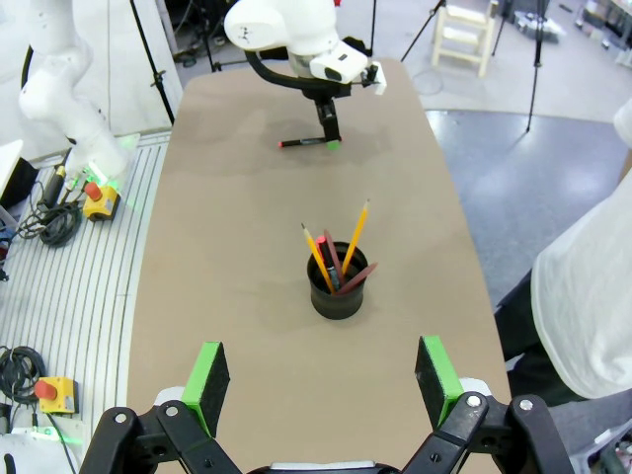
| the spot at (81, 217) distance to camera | 83 centimetres |
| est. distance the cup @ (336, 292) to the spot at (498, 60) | 305 centimetres |
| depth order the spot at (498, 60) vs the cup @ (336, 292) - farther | The spot at (498, 60) |
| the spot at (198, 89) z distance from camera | 86 centimetres |
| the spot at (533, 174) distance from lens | 188 centimetres |
